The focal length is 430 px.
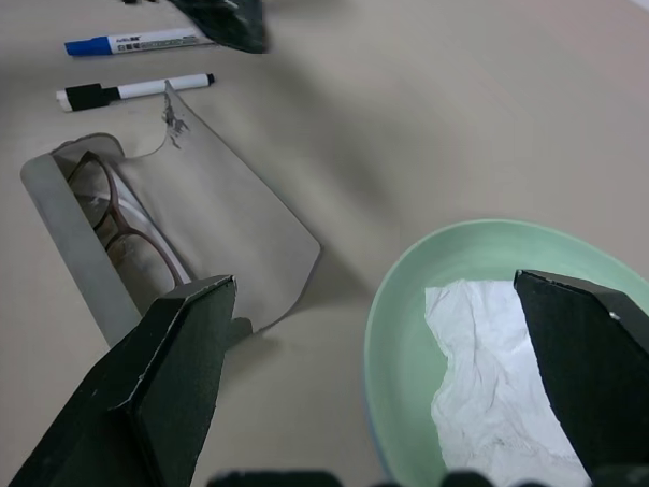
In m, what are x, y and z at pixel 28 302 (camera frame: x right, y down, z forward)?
(-0.154, 0.031, 0.218)

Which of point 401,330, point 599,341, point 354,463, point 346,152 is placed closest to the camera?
point 599,341

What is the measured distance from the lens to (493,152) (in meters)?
0.345

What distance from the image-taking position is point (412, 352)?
8.87 inches

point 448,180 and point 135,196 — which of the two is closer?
point 135,196

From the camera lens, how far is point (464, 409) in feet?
0.687

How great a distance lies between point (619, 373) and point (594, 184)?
333 millimetres

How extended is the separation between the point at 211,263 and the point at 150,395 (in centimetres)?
18.4

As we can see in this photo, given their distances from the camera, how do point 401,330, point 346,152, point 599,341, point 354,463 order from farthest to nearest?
point 346,152, point 401,330, point 354,463, point 599,341

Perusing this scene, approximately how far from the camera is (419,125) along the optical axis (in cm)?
35.1

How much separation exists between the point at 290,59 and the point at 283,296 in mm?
239

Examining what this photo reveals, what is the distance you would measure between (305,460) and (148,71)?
12.31 inches

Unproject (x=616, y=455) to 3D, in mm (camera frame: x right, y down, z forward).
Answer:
(48, 35, 69)

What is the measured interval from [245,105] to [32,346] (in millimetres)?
217

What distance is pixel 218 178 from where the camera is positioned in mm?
282

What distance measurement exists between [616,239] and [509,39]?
27.2cm

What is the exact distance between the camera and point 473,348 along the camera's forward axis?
22.8cm

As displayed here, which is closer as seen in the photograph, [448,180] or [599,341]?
[599,341]

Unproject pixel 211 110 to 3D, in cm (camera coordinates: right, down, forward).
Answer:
(-8.6, -10.1, 32.1)

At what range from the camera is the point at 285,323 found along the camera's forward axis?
229 millimetres

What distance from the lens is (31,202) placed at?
0.829 ft

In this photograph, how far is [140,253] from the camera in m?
0.236
